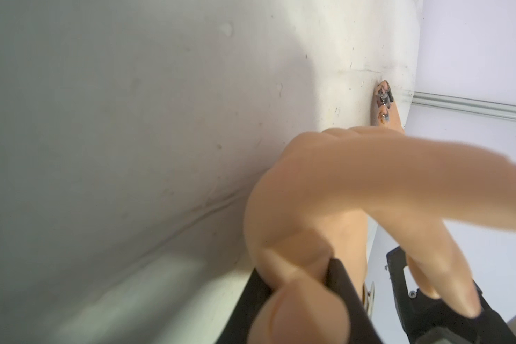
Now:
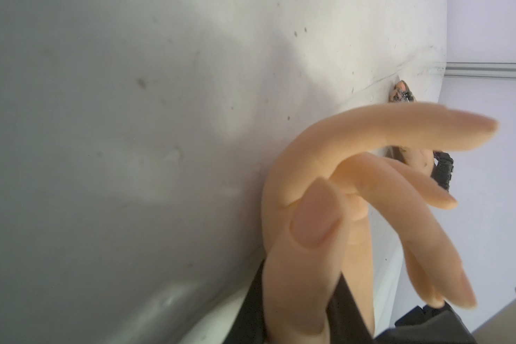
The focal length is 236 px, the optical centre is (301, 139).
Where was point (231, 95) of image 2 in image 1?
[273, 4]
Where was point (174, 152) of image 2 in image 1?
[228, 26]
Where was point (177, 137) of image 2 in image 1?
[233, 14]
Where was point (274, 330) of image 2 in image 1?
moved
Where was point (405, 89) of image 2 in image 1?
[387, 88]
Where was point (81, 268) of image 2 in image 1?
[147, 88]
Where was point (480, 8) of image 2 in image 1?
[446, 44]
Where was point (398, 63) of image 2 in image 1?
[383, 64]
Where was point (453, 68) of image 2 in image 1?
[418, 97]
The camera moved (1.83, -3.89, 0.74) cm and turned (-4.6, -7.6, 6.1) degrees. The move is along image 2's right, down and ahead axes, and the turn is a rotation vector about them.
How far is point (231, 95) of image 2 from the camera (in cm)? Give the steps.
Match in image 1: (273, 4)
Lens distortion: small, but non-square pixels can throw off triangulation
Estimated depth ≈ 7.5 cm
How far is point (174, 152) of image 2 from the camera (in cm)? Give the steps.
Match in image 1: (228, 26)
Lens distortion: small, but non-square pixels can throw off triangulation
Estimated depth ≈ 6.4 cm
